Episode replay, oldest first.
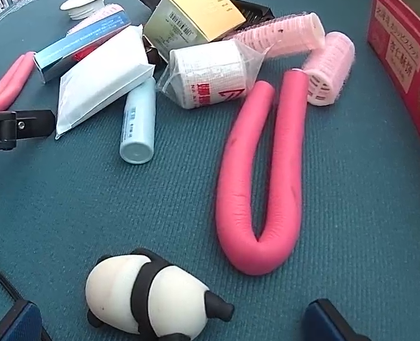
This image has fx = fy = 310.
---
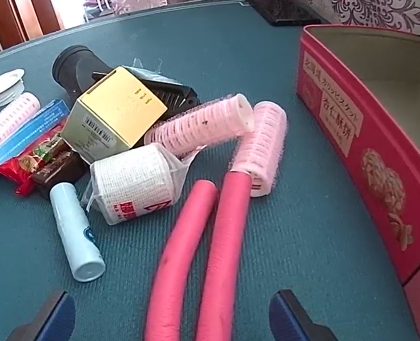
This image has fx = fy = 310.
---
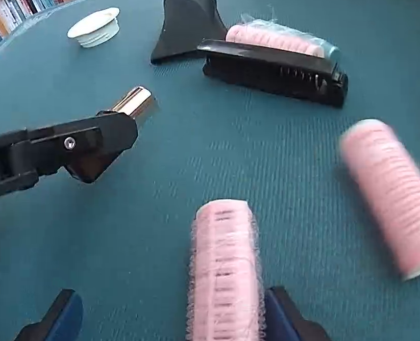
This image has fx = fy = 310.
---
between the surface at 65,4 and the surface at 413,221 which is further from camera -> The surface at 65,4 sits farther back.
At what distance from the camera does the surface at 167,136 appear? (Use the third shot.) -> 189 mm, roughly.
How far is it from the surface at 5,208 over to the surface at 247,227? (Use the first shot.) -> About 137 mm, straight-line.
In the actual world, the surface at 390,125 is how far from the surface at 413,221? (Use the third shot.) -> My estimate is 79 mm.
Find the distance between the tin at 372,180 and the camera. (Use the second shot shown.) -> Depth: 167 mm.
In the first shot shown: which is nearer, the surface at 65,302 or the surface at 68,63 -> The surface at 65,302 sits closer.
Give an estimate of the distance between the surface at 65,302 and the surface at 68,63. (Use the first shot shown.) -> The distance is about 191 mm.
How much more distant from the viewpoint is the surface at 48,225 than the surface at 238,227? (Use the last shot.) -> Approximately 50 mm.
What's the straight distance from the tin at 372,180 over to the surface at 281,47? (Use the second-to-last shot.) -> My estimate is 240 mm.
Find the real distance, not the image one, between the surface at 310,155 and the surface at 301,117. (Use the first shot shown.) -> I get 20 mm.
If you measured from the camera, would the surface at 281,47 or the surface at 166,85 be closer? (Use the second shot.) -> Looks like the surface at 166,85.
